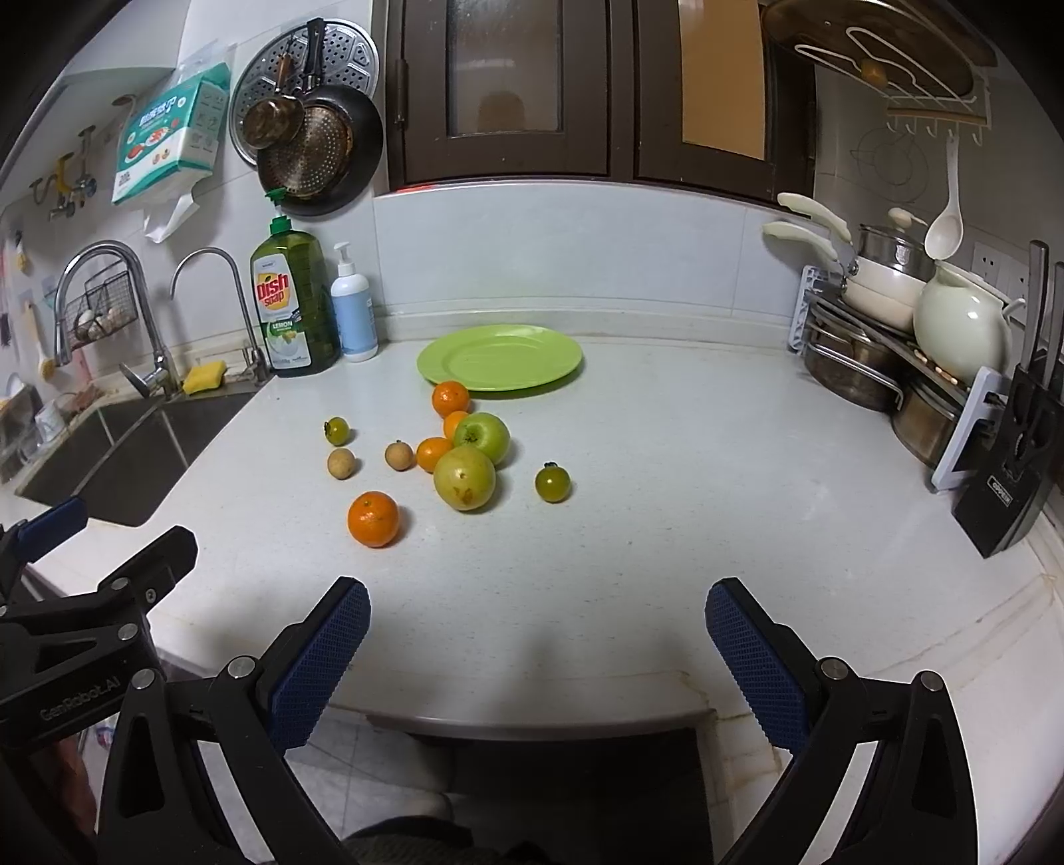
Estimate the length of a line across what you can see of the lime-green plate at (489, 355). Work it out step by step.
Real size ≈ 22.2 cm
Edges: (417, 358), (581, 358)
Size in the image = 581 - 417 = 164 px
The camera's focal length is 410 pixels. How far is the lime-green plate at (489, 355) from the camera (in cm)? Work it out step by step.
Distance = focal length * real size / size in the image = 410 * 22.2 / 164 = 55.5 cm
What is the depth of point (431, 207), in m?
0.526
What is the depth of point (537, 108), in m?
0.492
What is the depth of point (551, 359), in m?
0.538
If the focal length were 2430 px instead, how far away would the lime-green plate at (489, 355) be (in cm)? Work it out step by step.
Distance = focal length * real size / size in the image = 2430 * 22.2 / 164 = 328.9 cm
